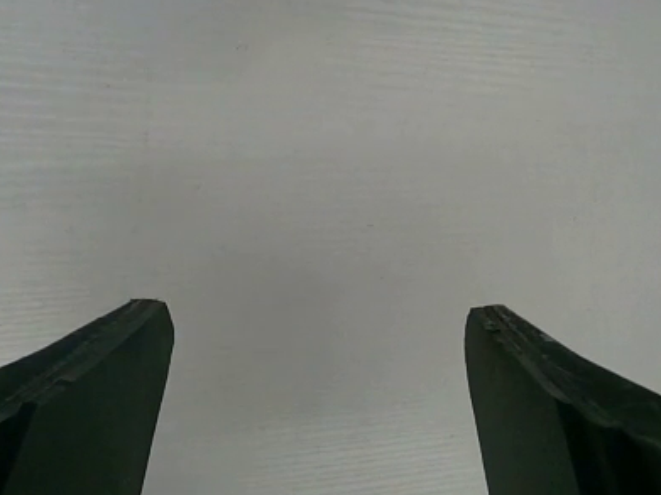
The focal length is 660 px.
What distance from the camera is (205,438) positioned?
0.306m

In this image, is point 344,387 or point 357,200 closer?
point 357,200

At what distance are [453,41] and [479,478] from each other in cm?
23.3

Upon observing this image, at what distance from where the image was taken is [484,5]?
0.281m

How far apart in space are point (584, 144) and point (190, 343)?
8.16 inches

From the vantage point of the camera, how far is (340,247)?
296mm

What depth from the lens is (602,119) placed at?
0.315m

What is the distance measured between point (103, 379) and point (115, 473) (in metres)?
0.019

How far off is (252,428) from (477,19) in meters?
0.211

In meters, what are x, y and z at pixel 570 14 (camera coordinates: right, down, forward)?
(0.108, -0.105, 0.294)

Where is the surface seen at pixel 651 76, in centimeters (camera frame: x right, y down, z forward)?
(15.6, -8.3, 31.6)

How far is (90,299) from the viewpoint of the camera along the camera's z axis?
27.1 centimetres

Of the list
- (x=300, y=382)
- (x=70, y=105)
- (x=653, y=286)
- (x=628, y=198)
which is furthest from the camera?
(x=653, y=286)

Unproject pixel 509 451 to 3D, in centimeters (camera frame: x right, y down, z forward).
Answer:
(3.1, 3.5, 11.4)

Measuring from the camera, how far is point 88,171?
25.6 centimetres

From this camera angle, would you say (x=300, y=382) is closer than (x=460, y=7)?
No

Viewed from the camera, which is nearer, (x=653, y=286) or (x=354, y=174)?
(x=354, y=174)

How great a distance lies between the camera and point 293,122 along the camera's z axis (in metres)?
0.273

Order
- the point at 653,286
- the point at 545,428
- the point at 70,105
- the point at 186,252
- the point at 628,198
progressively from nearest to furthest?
the point at 545,428 < the point at 70,105 < the point at 186,252 < the point at 628,198 < the point at 653,286

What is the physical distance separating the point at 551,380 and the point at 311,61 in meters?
0.200

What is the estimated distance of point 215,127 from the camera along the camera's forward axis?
26.4cm

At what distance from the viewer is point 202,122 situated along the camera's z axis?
0.262m

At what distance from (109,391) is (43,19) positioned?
0.175 metres
